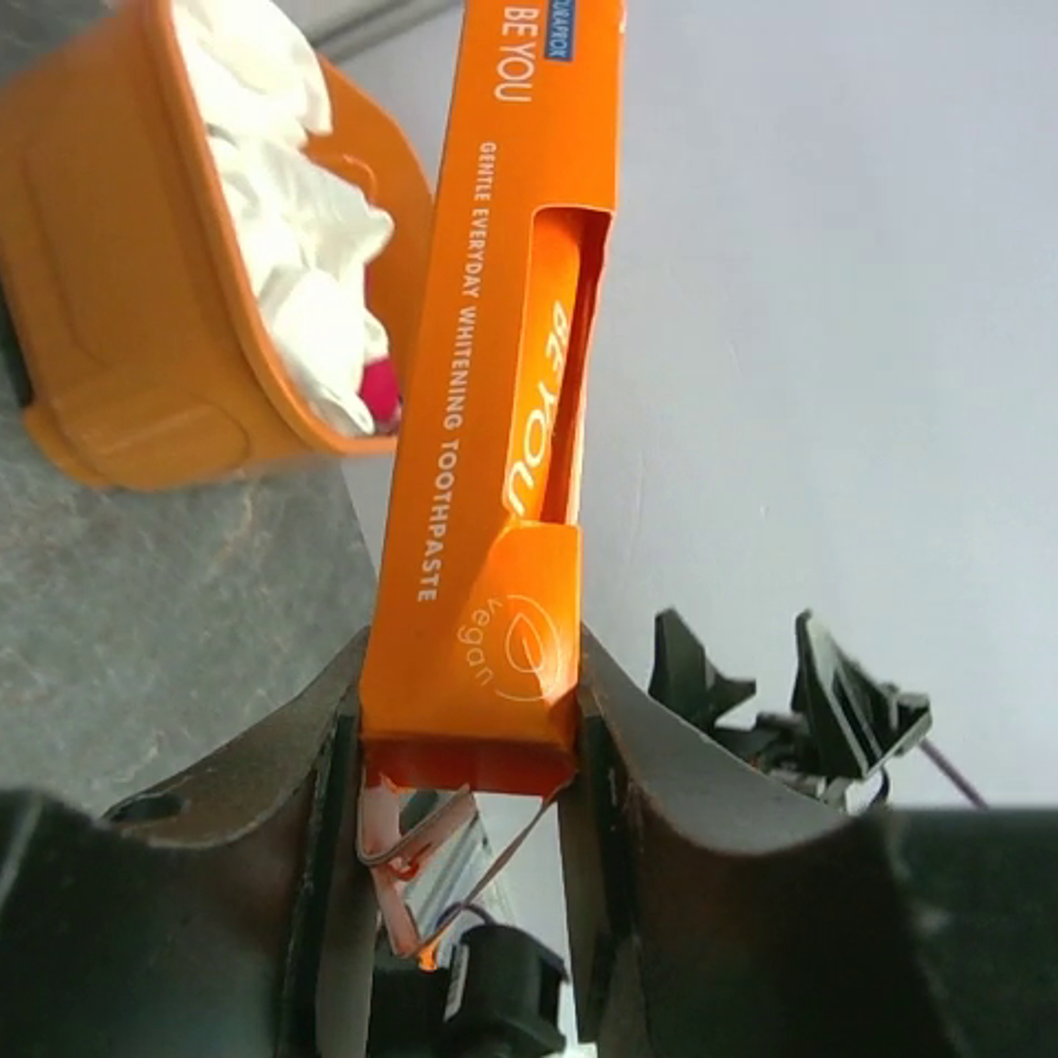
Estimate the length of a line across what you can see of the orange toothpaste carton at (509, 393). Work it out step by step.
Physical size ≈ 2.8 cm
Endpoints: (408, 386), (584, 399)
Apparent size = √((584 - 408)² + (399 - 386)²) = 176 px
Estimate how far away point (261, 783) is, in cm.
8.0
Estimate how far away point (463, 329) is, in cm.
12.9
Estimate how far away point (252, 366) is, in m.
0.411
